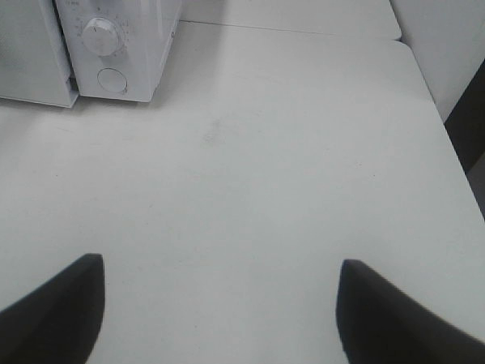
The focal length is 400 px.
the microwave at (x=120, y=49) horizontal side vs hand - left
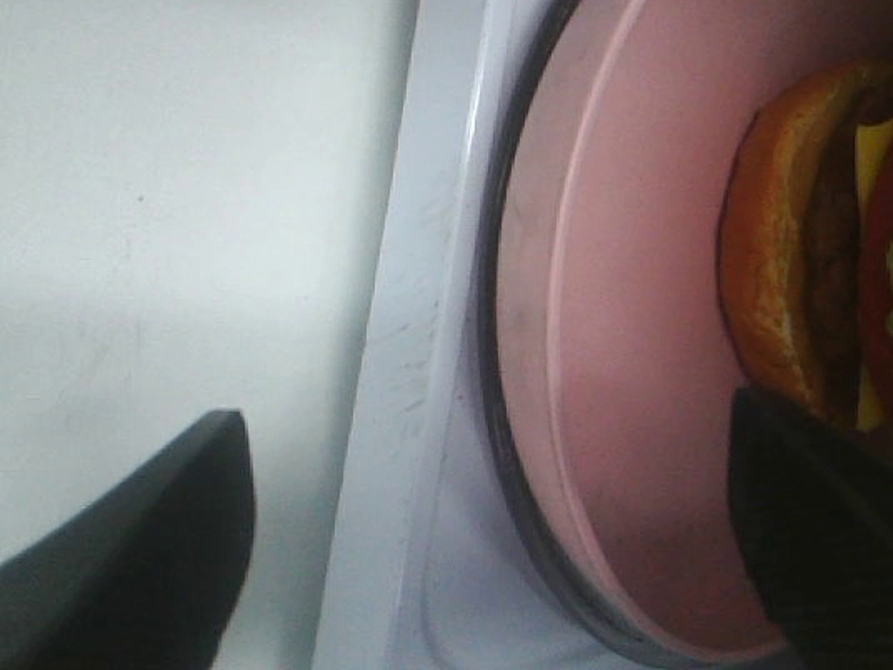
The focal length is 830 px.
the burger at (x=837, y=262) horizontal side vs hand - right
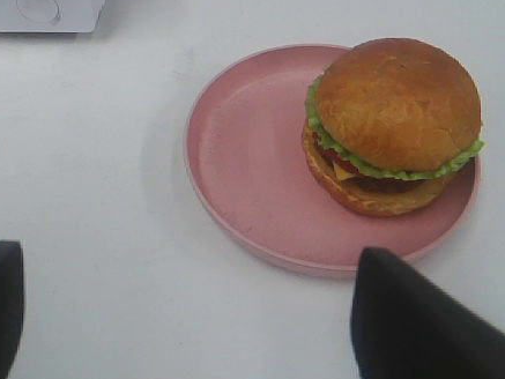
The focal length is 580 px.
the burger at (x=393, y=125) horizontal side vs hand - right
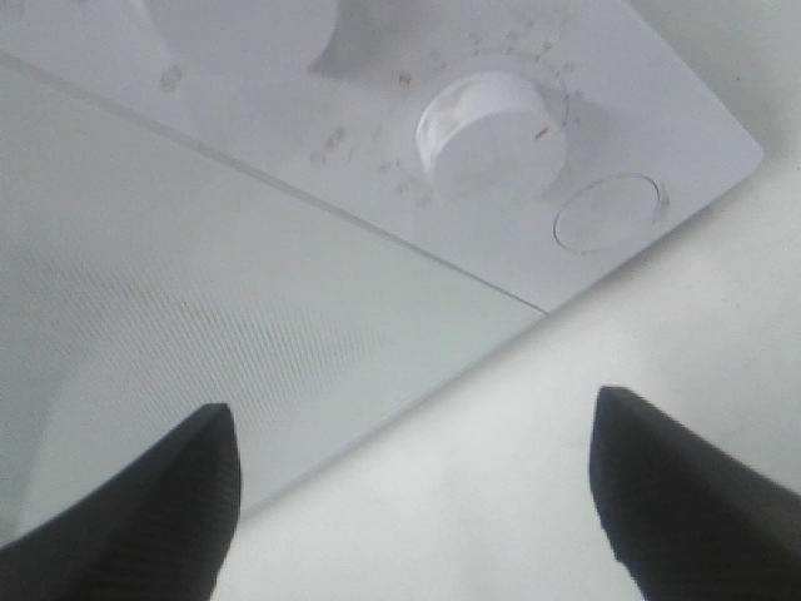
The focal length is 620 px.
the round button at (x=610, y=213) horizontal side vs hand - right
